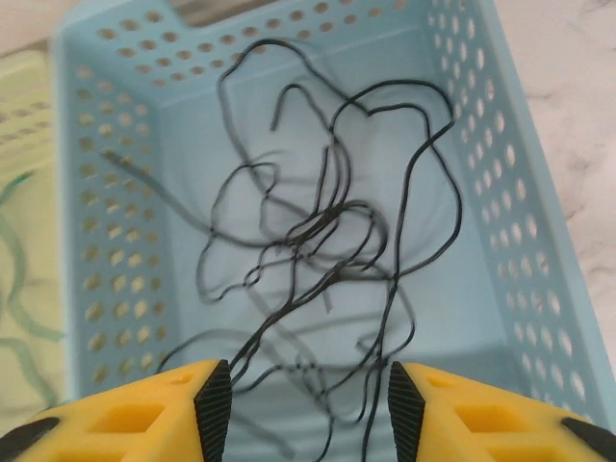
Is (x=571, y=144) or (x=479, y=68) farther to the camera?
(x=571, y=144)

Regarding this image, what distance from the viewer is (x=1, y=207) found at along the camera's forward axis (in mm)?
295

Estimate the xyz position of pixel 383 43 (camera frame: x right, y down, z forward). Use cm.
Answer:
(4.7, -11.9, 23.6)

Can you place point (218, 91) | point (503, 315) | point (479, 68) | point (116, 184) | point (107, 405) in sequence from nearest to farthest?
point (107, 405) → point (479, 68) → point (503, 315) → point (116, 184) → point (218, 91)

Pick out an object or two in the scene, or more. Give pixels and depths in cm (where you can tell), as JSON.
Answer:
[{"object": "blue basket", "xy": [500, 202], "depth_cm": 17.0}, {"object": "tangled black cables", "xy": [329, 219]}]

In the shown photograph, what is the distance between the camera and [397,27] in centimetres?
23.1

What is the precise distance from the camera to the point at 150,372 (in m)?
0.212

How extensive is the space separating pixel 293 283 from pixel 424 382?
0.158 m

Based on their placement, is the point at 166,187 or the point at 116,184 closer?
the point at 116,184

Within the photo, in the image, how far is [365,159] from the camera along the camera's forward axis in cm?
23.1

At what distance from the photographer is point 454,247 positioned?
0.211 m

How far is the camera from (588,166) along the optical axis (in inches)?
8.13

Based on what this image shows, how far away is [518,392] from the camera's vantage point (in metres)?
0.194

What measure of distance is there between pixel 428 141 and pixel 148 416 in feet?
0.656

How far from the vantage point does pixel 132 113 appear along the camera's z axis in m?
0.241

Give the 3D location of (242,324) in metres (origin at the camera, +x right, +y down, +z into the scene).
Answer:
(-0.041, 0.056, 0.235)

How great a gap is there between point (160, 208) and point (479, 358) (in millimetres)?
212

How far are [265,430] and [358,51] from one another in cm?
23.9
